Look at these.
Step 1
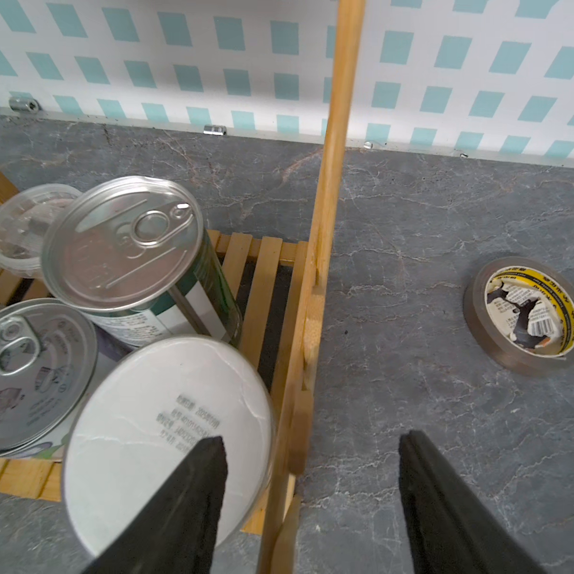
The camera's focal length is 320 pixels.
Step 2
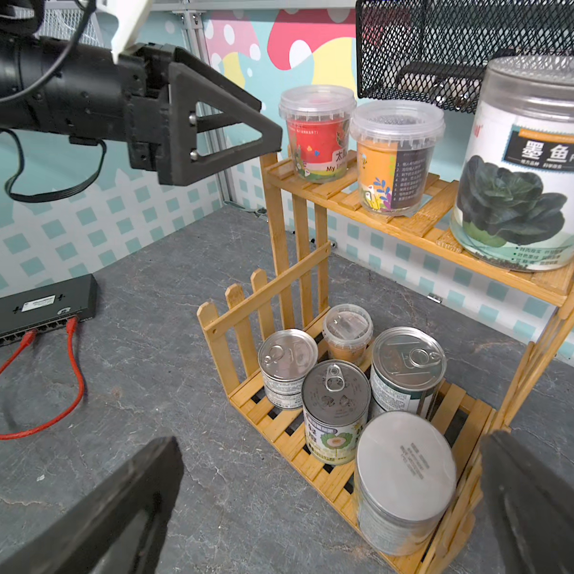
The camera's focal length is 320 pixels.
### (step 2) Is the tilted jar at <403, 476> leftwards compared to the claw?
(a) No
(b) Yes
(a) No

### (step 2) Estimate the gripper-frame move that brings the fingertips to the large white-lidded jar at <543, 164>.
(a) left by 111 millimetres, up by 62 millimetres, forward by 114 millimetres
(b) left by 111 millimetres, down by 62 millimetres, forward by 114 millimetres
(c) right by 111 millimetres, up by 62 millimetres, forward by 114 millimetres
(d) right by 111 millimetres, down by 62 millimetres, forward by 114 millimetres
(c) right by 111 millimetres, up by 62 millimetres, forward by 114 millimetres

